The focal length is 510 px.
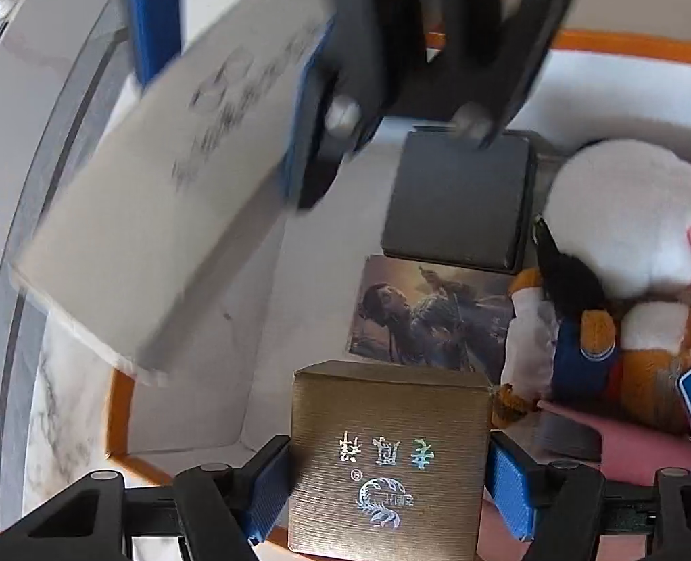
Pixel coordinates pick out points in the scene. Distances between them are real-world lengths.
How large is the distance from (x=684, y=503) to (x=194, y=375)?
281 millimetres

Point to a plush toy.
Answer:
(628,251)

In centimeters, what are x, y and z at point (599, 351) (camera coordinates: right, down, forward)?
(11.0, 2.9, 19.9)

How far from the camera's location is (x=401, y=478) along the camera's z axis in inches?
4.90

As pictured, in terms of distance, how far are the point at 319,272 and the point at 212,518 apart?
0.26 meters

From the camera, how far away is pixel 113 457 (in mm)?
242

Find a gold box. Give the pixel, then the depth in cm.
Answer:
(388, 468), 12.6 cm

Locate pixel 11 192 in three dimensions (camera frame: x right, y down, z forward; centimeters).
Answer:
(-111.0, -31.5, 140.5)

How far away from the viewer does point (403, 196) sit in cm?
28.2

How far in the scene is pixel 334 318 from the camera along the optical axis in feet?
1.06

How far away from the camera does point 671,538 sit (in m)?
0.06

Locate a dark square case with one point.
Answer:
(459,204)

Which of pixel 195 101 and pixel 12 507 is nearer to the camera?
pixel 195 101

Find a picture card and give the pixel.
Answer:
(432, 312)

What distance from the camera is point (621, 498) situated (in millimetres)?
83

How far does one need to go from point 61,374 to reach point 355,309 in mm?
347

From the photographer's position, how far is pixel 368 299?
29.7 centimetres

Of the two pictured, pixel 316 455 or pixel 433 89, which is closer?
pixel 433 89

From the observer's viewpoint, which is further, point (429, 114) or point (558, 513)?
point (429, 114)

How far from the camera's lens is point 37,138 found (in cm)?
144.4
